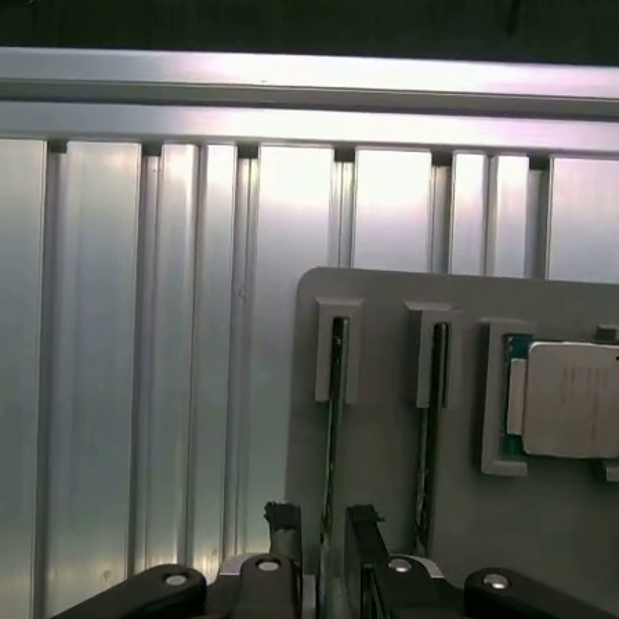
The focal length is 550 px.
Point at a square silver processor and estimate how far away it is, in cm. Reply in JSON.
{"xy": [578, 380], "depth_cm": 19.9}
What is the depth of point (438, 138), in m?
0.221
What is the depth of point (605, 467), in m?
0.204
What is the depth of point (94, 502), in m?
0.225
